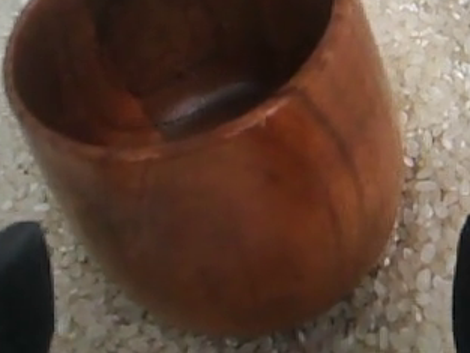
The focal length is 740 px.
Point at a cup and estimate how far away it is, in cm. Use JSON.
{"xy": [197, 86], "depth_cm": 18.6}
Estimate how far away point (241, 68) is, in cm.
18.5
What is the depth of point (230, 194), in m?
0.123
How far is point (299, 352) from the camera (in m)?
0.163
